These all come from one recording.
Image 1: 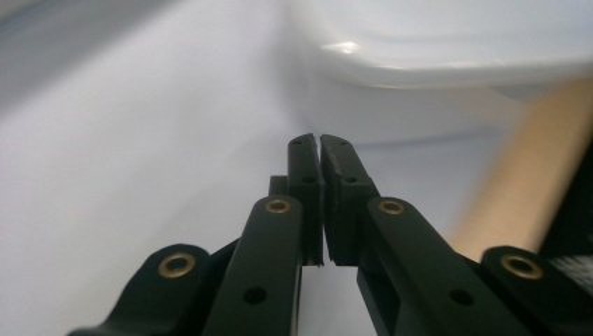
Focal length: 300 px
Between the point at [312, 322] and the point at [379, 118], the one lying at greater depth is the point at [379, 118].
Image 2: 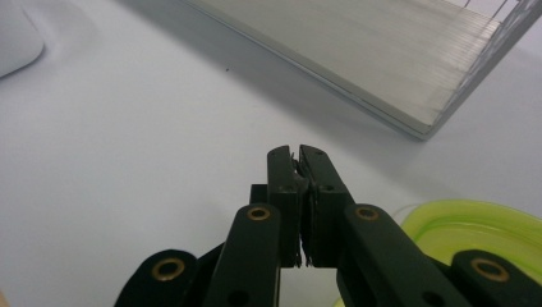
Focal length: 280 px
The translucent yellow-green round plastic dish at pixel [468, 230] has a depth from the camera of 0.15 metres.
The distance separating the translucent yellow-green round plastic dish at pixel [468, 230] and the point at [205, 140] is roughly 0.17 metres.
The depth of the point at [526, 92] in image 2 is 0.22 metres.
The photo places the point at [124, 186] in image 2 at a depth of 0.18 metres.
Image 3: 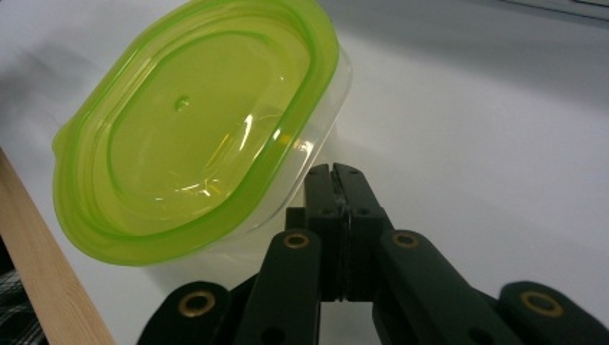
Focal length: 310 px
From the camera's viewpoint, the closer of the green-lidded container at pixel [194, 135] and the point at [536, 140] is the point at [536, 140].
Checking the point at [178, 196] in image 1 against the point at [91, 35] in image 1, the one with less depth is the point at [178, 196] in image 1.
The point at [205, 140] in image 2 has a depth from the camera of 0.20 metres.
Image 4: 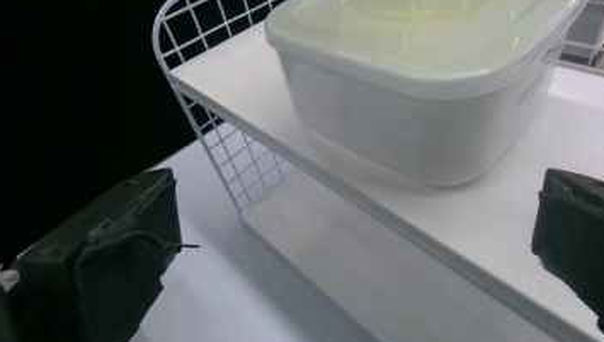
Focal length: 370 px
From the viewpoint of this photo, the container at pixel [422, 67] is 0.13 metres away.
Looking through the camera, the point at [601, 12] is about 1.26 metres away.
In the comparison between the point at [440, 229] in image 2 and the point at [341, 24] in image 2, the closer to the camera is the point at [440, 229] in image 2.
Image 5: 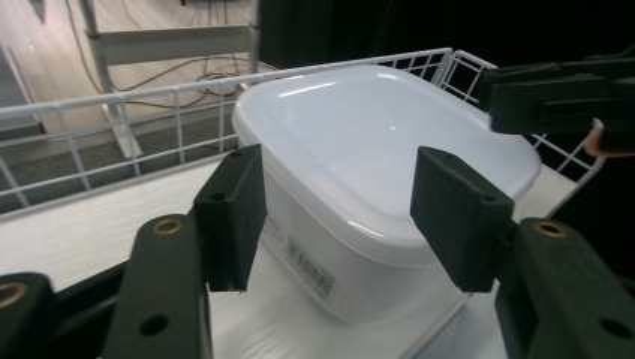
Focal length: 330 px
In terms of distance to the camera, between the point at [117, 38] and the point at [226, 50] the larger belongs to the point at [226, 50].
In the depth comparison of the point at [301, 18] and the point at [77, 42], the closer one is the point at [301, 18].
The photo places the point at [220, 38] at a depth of 1.49 metres.
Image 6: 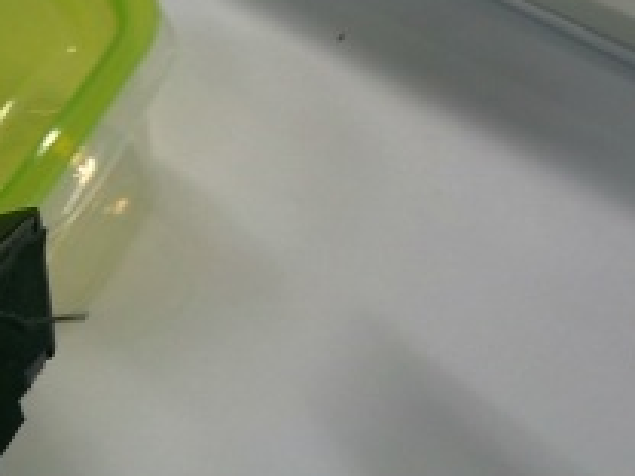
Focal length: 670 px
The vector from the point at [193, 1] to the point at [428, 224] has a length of 0.11 metres.
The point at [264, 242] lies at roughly 0.17 metres from the camera.
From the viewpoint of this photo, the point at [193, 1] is 0.22 metres away.
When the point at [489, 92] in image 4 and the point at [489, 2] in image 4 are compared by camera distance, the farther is the point at [489, 2] in image 4.
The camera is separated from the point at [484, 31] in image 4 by 0.14 metres.
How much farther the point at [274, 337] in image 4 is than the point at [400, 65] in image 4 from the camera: 0.21 metres.
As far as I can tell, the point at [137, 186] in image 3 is 0.16 metres from the camera.
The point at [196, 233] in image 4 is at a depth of 0.45 metres.
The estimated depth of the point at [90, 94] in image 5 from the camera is 1.63 metres.
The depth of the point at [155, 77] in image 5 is 1.84 metres.
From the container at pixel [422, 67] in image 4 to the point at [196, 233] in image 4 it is 0.38 metres.
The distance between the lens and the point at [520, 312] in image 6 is 0.16 metres.
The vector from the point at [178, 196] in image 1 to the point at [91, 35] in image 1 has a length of 0.10 metres.
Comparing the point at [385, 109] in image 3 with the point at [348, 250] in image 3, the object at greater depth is the point at [385, 109] in image 3.
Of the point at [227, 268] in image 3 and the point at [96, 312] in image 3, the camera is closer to the point at [227, 268] in image 3.
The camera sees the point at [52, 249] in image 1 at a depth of 0.12 metres.
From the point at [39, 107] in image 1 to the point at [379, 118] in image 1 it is 0.17 metres.
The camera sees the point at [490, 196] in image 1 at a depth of 0.16 metres.
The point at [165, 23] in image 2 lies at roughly 0.27 metres from the camera.
